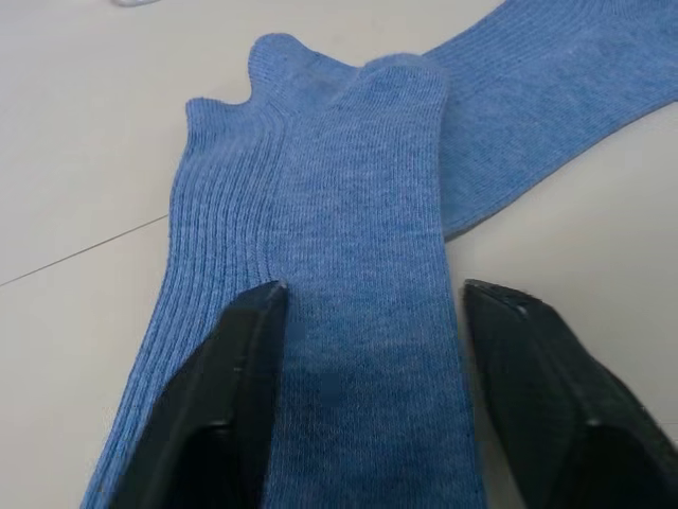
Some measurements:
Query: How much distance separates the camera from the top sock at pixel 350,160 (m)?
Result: 0.110 m
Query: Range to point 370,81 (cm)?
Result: 12.4 cm
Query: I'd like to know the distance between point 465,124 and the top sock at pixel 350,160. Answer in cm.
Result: 4.1 cm
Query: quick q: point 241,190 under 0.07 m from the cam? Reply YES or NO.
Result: NO
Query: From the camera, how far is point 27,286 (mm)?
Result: 145 mm
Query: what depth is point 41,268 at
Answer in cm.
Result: 15.0 cm
